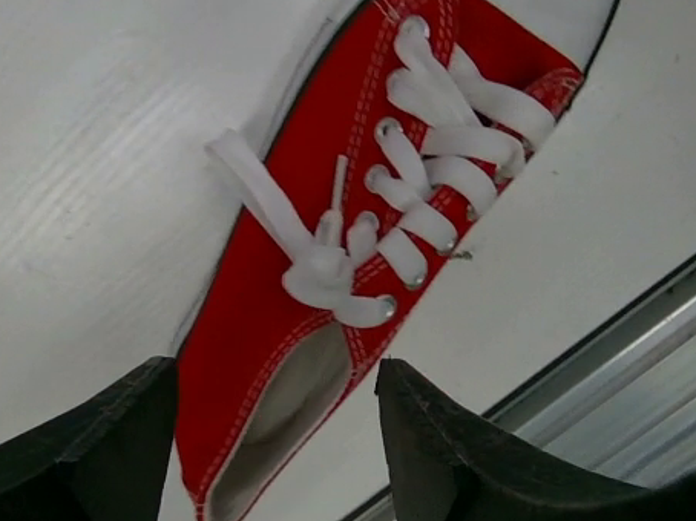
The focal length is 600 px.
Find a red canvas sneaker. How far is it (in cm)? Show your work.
Pixel: (426, 104)
Opposite edges: (279, 130), (448, 259)
Apparent size = sqrt((448 - 279)^2 + (259 - 130)^2) = 213 px
Real size ≈ 7.3 cm
Distance = focal length * real size / apparent size = 600 * 7.3 / 213 = 20.6 cm
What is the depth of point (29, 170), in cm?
23.7
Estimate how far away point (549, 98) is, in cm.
19.1
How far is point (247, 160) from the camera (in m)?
0.21
